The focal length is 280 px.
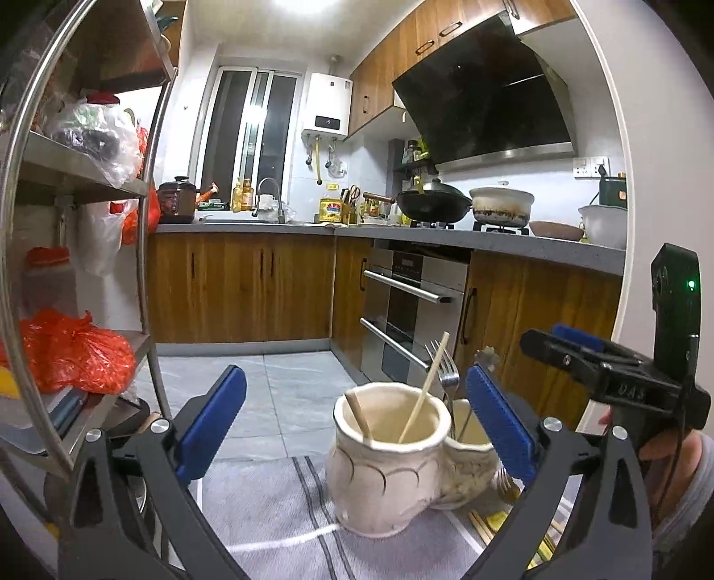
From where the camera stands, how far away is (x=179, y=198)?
51.53 inches

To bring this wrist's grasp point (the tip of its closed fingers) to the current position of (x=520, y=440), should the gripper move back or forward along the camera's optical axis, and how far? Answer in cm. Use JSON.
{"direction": "back", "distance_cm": 6.7}

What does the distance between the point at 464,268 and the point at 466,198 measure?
559mm

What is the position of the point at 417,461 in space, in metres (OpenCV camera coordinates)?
(0.042, 0.111, 0.153)

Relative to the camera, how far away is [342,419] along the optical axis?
6.80 inches

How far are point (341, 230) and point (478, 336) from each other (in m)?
1.030

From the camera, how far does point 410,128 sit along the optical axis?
1.564 metres

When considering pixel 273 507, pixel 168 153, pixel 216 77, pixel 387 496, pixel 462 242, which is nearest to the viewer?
pixel 387 496

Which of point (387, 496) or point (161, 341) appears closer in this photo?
point (387, 496)

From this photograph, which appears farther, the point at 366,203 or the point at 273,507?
the point at 366,203

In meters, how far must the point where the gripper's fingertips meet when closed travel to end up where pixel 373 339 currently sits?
1.073

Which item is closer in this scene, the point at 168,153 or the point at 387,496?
the point at 387,496

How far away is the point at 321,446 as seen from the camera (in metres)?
0.913

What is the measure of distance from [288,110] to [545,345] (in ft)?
8.108

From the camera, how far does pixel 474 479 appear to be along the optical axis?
0.601ft

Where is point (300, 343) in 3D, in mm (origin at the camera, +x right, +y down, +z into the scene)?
(-328, 312, 1669)

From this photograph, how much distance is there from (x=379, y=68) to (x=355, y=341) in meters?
1.750

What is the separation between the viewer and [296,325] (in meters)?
1.637

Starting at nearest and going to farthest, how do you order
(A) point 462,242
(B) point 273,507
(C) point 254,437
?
(B) point 273,507
(A) point 462,242
(C) point 254,437

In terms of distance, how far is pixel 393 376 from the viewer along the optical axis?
102.0 cm

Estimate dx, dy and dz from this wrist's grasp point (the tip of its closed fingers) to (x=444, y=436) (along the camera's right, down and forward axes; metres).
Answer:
(0.060, 0.061, 0.027)

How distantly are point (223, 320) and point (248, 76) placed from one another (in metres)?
2.045

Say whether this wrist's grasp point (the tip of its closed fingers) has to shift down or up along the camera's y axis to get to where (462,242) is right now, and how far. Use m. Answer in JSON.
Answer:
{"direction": "up", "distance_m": 0.162}

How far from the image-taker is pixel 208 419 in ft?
0.248

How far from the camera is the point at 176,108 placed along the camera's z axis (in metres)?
1.342

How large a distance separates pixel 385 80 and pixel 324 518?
1.898 metres

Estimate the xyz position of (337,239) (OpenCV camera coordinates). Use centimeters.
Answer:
(-9.8, -31.2, 159.3)
